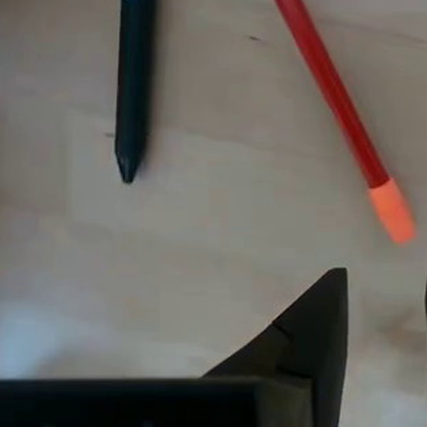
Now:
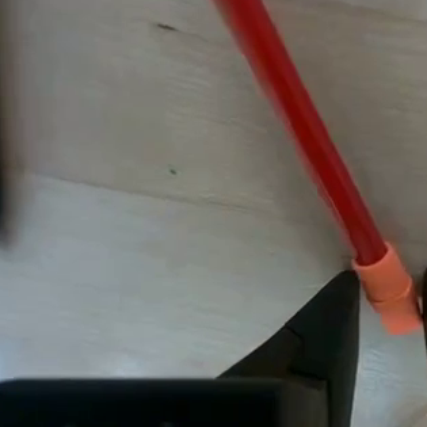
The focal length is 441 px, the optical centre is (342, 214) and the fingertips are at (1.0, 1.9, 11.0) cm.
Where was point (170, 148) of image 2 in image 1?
[254, 114]
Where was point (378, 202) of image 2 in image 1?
[385, 150]
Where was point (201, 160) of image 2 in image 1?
[273, 122]
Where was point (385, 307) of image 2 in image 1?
[388, 218]
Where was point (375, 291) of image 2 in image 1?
[380, 207]
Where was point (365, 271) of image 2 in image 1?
[373, 193]
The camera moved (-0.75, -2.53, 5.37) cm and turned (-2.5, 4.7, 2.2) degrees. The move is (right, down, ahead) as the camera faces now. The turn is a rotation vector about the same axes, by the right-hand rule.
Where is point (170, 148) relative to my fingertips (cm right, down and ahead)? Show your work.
In image 1: (254, 114)
Lens distortion: small
Corrected for the turn = (254, 114) rotated by (2.5, -4.7, -2.2) degrees = (210, 96)
Shift in y = 96 - 148 = -52 px
Pixels from centre = 96 - 214 = -118 px
Depth = (focal length · move down - pixels from centre · move ahead) / shift = (441 · (-2.53) - (-118) · 5.37) / (-52) = (-1115.73 - (-633.66)) / (-52) = -482.07 / (-52) = 9.3 cm
Right of the camera = (x - centre x) · depth / focal length = (170 - 342) · 9.3 / 441 = -3.6 cm
Down from the camera = (y - centre y) · depth / focal length = (148 - 214) · 9.3 / 441 = -1.4 cm
From the fingertips = (right, down, depth) - fingertips = (-3.6, -1.4, 9.3) - (1.0, 1.9, 11.0) = (-4.6, -3.3, -1.7) cm
Would the fingertips close on that exact spot? no
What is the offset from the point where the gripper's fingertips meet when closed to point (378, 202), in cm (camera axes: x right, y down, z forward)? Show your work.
In image 1: (385, 150)
Lens distortion: small
Corrected for the turn = (385, 150) rotated by (2.5, -4.7, -2.2) degrees = (346, 130)
Shift in y = 130 - 202 = -72 px
Pixels from centre = 130 - 214 = -84 px
Depth = (focal length · move down - pixels from centre · move ahead) / shift = (441 · (-2.53) - (-84) · 5.37) / (-72) = (-1115.73 - (-451.08)) / (-72) = -664.65 / (-72) = 9.2 cm
Right of the camera = (x - centre x) · depth / focal length = (378 - 342) · 9.2 / 441 = 0.8 cm
Down from the camera = (y - centre y) · depth / focal length = (202 - 214) · 9.2 / 441 = -0.3 cm
From the fingertips = (right, down, depth) - fingertips = (0.8, -0.3, 9.2) - (1.0, 1.9, 11.0) = (-0.2, -2.2, -1.8) cm
Would the fingertips close on that exact spot? no
